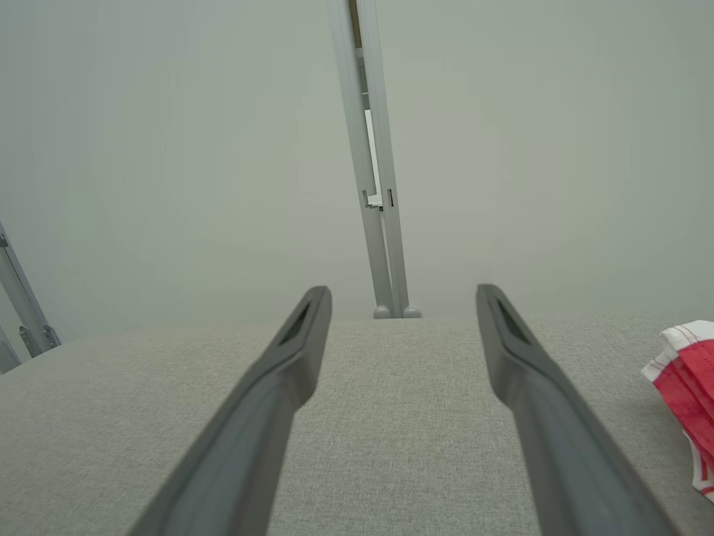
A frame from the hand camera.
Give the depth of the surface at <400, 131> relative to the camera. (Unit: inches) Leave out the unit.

26.7

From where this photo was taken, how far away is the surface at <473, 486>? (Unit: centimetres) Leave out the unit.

24.4

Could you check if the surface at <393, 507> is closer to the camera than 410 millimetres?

yep

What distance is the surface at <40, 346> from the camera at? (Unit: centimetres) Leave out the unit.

111.7

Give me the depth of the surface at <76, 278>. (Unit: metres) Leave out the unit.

1.020

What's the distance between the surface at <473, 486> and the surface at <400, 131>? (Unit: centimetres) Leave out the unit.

59.4

